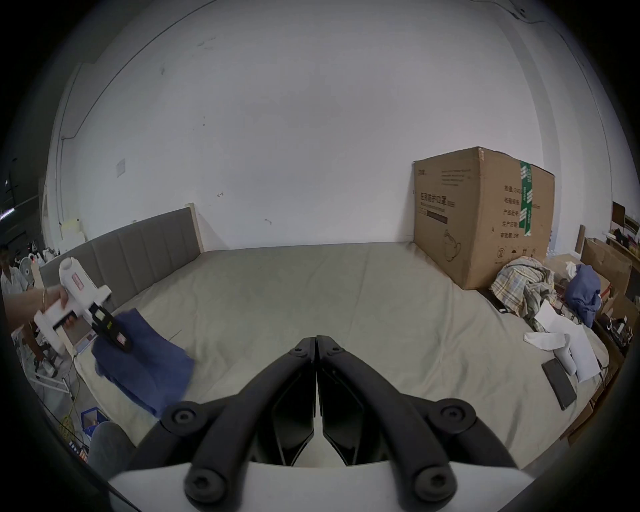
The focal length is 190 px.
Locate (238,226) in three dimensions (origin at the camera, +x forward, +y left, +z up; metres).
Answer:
(1.214, 0.560, 0.203)

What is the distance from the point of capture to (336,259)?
908 mm

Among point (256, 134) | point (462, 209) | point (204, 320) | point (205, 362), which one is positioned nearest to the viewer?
point (205, 362)

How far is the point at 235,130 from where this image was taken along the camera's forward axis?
0.974 m

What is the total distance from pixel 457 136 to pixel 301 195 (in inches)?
42.31

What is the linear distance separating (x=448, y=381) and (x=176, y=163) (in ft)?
6.113

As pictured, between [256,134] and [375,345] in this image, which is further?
[256,134]

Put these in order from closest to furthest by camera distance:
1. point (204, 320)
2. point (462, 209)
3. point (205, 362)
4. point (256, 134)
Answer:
point (205, 362) < point (204, 320) < point (462, 209) < point (256, 134)

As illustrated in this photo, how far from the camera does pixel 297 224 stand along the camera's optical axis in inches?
45.96

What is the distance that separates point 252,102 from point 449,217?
50.59 inches

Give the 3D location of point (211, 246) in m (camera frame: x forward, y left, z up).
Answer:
(1.290, 0.828, 0.074)

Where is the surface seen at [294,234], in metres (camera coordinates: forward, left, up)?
(1.192, 0.161, 0.142)

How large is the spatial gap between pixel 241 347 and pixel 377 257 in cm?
72.5

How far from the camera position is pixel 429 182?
31.37 inches

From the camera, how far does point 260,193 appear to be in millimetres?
1120

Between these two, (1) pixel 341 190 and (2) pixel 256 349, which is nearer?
(2) pixel 256 349

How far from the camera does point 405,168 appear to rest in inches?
38.13

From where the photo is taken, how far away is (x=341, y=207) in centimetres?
110.2

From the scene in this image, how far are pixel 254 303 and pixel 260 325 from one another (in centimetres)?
12.5

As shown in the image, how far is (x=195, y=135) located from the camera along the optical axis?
39.16 inches

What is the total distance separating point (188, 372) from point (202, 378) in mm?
45

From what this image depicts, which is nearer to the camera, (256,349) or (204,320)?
(256,349)

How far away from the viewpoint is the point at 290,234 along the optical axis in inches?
47.06
